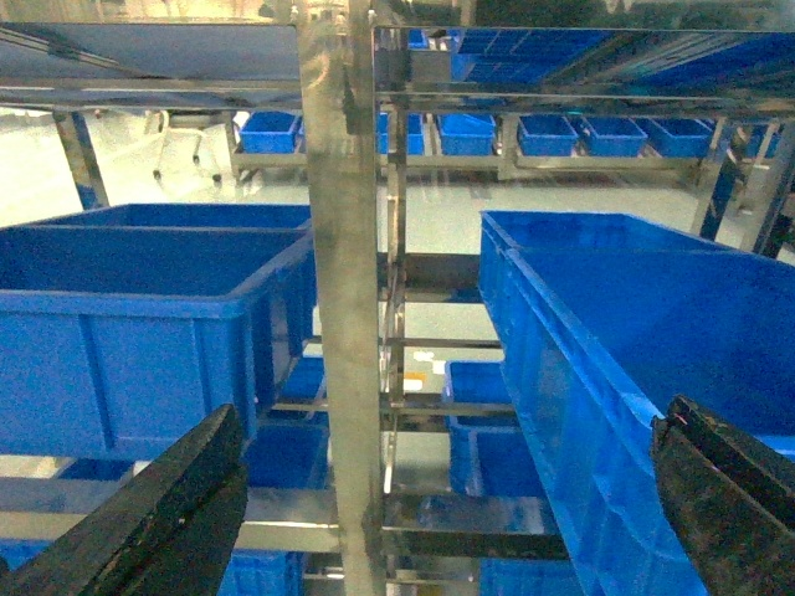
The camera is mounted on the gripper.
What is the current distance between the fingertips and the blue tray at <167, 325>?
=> Looks like 39.6 centimeters.
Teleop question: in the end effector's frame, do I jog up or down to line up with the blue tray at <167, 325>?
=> You'd move down.
